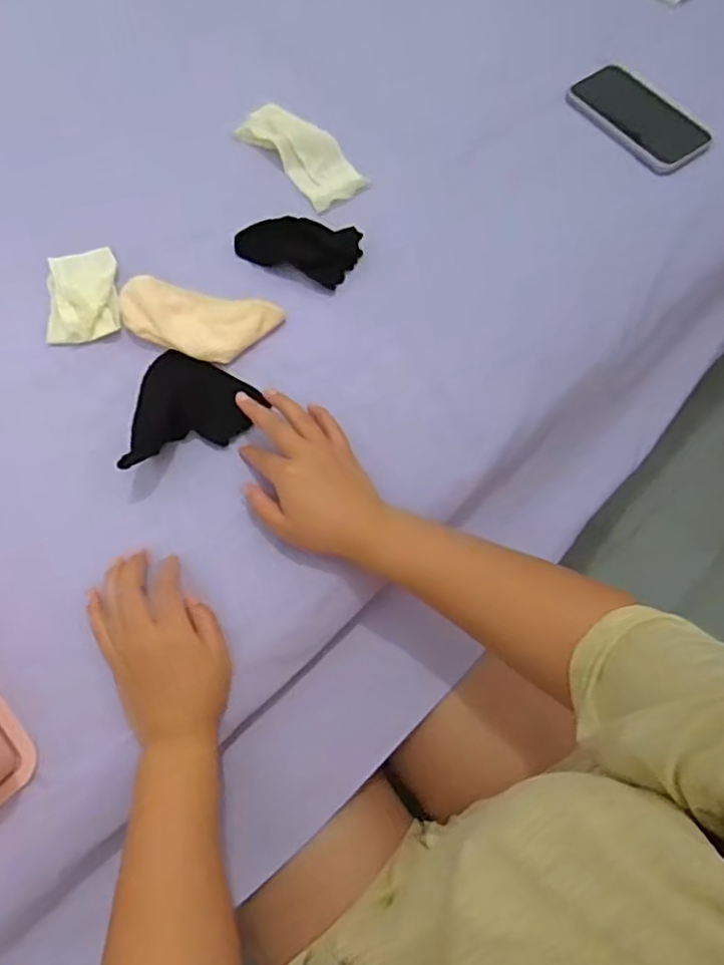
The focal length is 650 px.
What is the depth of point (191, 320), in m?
0.590
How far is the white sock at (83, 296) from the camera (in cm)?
61.8
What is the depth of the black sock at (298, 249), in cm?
63.9
